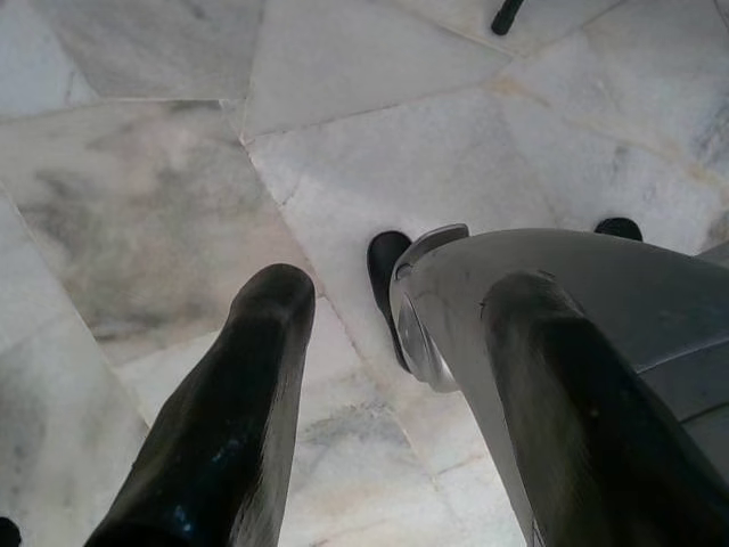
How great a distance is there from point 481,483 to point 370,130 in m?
0.498

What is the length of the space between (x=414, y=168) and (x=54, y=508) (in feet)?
2.160

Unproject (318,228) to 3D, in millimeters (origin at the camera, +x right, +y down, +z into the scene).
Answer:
(-52, -62, 585)

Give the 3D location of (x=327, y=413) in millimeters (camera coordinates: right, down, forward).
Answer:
(-41, 180, 606)

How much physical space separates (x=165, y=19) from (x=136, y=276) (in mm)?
321

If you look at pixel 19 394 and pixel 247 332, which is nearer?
pixel 247 332

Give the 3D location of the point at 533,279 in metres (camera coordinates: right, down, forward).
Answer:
(0.037, 0.001, 0.096)

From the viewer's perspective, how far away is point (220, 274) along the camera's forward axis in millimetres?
590

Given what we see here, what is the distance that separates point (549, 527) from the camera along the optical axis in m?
0.074

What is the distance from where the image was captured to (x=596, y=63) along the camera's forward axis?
1.868ft

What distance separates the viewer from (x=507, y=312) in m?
0.089

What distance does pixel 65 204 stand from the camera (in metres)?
0.579

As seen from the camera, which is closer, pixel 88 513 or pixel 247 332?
pixel 247 332

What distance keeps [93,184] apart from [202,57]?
21.0cm

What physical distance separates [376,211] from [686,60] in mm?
439

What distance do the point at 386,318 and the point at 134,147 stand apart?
0.385 meters

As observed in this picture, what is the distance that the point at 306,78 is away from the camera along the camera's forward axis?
566mm

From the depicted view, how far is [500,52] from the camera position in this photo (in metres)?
0.567

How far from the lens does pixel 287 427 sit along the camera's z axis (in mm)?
81

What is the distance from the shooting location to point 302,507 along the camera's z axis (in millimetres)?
619

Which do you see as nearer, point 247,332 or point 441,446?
point 247,332
